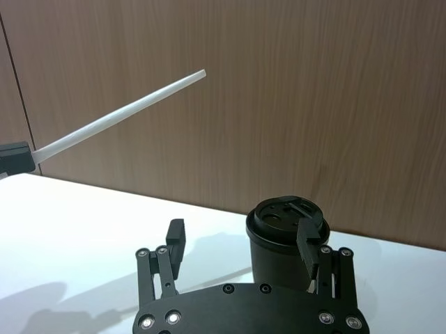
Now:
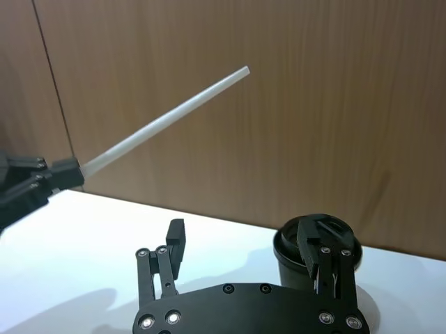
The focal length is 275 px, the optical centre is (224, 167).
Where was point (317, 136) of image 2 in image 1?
[289, 122]
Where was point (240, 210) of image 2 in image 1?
[210, 195]
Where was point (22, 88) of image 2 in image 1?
out of view
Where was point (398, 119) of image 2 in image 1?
[364, 108]
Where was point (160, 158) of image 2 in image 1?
[128, 141]
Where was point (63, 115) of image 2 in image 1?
[19, 91]
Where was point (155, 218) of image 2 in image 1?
[121, 203]
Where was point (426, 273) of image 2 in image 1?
[382, 254]
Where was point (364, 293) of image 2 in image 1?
hidden
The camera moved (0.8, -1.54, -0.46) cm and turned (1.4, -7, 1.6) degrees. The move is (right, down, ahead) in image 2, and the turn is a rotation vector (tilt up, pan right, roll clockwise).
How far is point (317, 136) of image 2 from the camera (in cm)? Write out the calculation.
In image 1: (289, 122)
Lens distortion: small
With the camera's turn undone = (289, 122) rotated by (-1.4, 7, -1.6) degrees = (324, 125)
Parallax in y = 125 - 136 = -11 px
Pixels from centre = 125 - 167 = -42 px
Depth = (focal length * move down - pixels from centre * move ahead) / parallax = (275 * (-1.54) - (-42) * (-0.46)) / (-11) = (-423.5 - 19.32) / (-11) = -442.82 / (-11) = 40.3 cm
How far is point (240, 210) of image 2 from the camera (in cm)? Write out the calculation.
In image 1: (210, 195)
Lens distortion: small
With the camera's turn undone = (210, 195) rotated by (-1.4, 7, -1.6) degrees = (245, 202)
Parallax in y = 202 - 210 = -8 px, too small to triangulate
Depth ≈ 50.5 cm
